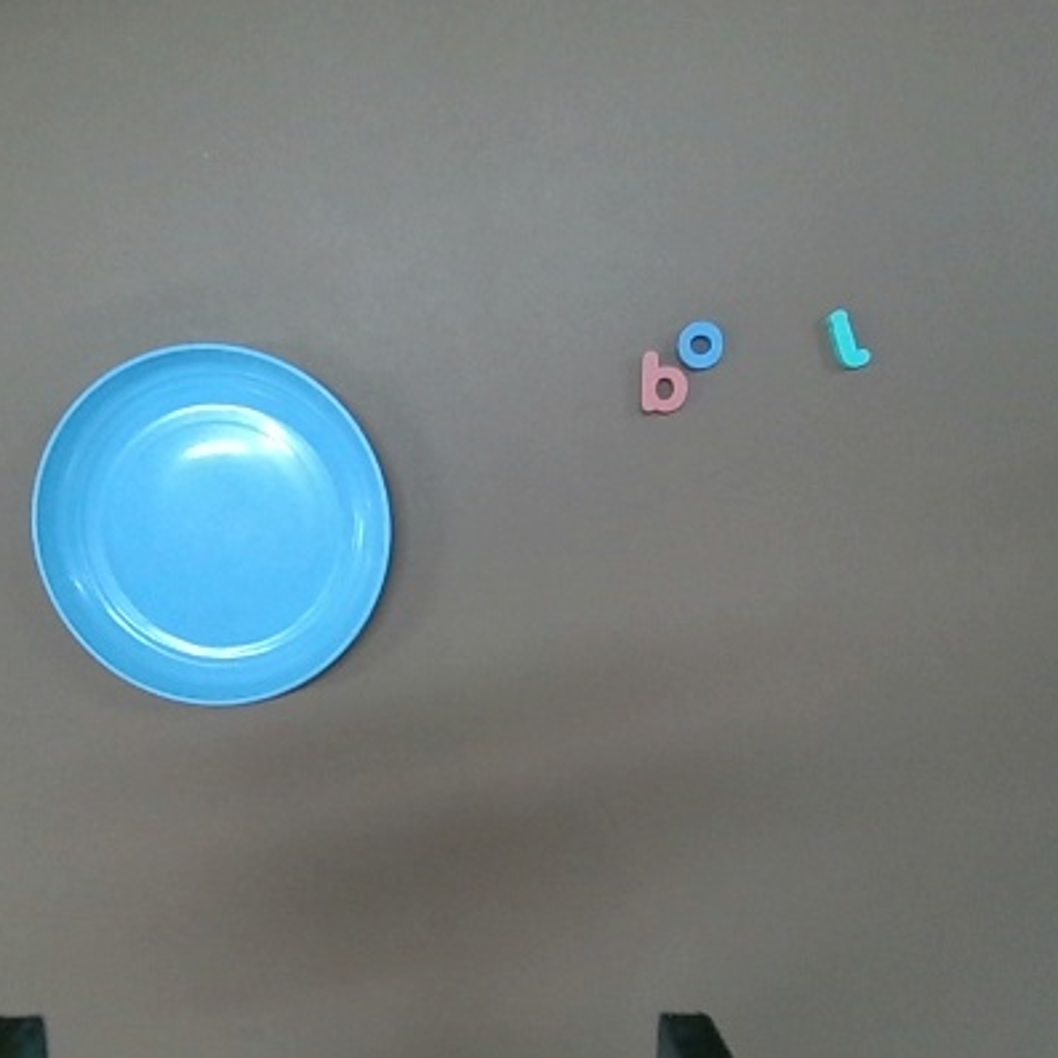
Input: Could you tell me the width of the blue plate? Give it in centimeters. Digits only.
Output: 19.9
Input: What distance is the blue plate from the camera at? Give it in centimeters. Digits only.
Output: 58.0
